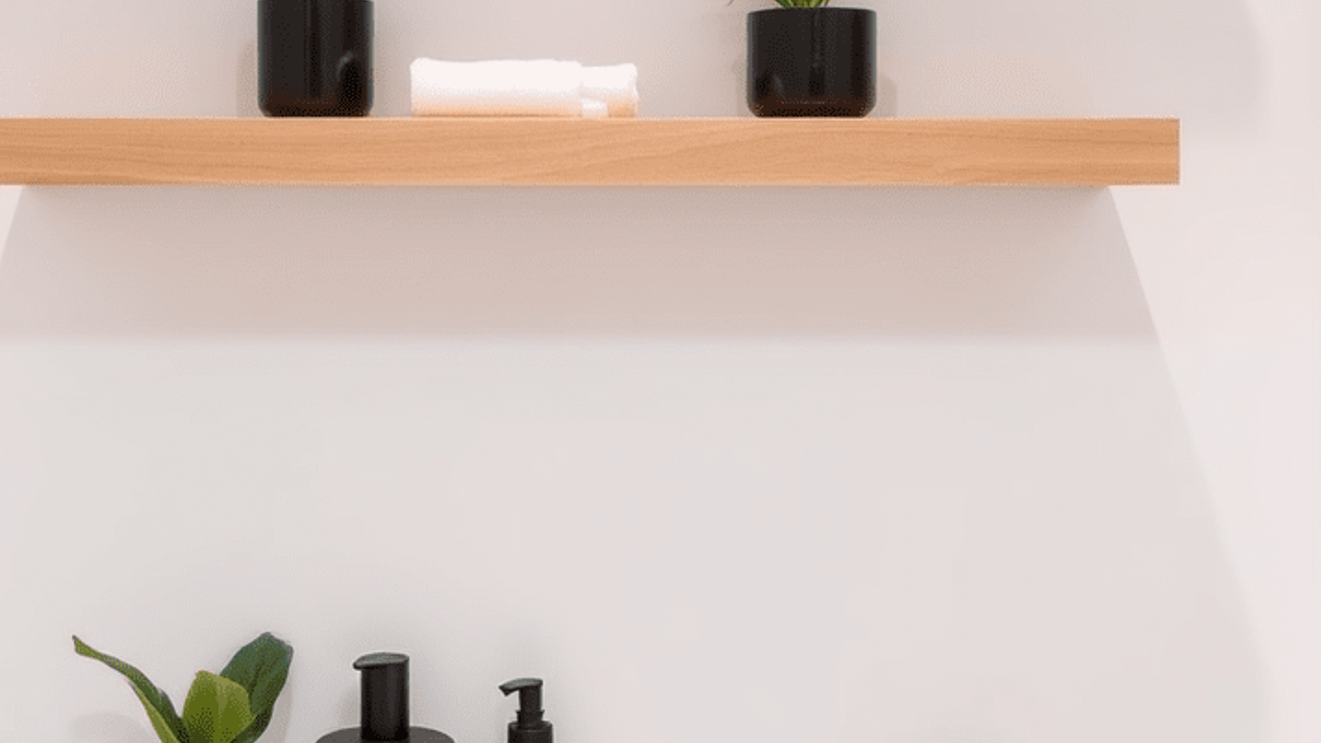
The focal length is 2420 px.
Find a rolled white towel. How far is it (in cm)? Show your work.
Position in the image: (528, 89)
Opposite edges: (412, 84), (636, 91)
Span in pixels = √((636 - 412)² + (91 - 84)²) = 224 px
True span ≈ 14.9 cm
Distance from the camera = focal length · true span / span in pixels = 2420 · 14.9 / 224 = 161.0 cm
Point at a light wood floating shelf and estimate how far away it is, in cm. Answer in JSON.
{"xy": [553, 151], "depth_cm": 158.0}
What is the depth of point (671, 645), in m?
1.77
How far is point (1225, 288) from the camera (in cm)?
176.6
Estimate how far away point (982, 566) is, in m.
1.77
